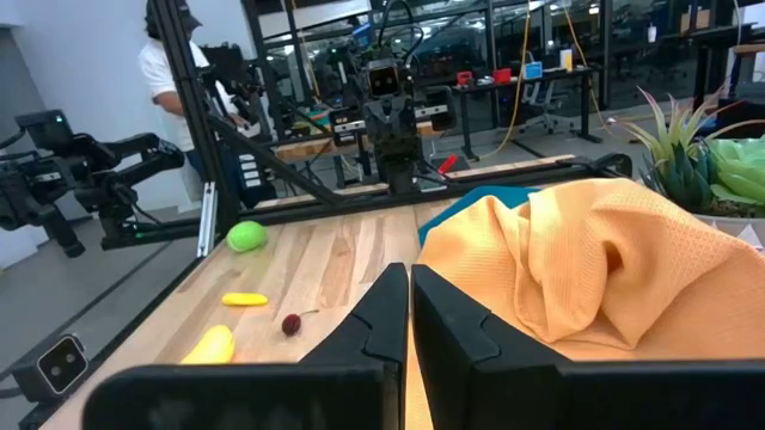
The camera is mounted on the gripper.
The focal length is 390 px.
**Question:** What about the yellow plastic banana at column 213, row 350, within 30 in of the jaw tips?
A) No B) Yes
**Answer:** B

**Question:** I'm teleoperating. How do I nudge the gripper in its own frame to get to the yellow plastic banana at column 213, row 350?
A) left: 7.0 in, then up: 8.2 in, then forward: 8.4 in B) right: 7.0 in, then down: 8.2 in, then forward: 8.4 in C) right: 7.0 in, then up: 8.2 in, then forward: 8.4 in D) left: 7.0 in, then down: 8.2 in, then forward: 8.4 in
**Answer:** D

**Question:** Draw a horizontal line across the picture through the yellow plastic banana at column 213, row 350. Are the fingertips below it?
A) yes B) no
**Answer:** B

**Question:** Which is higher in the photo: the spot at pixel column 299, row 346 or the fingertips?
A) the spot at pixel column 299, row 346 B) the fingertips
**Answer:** B

